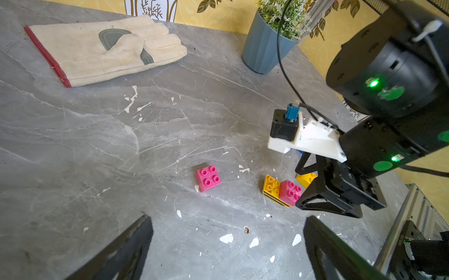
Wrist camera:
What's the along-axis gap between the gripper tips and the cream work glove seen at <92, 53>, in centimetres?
25.3 cm

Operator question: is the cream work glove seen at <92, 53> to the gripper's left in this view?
Yes

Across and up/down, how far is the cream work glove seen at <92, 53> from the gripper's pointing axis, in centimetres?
Left 24.0 cm, up 8.5 cm

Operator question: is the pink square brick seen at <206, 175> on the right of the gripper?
No

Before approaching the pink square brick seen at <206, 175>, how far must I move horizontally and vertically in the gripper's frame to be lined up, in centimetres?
Left 3.1 cm, down 7.8 cm

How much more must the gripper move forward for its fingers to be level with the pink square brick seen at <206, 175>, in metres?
0.134 m

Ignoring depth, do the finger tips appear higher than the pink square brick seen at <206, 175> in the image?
No

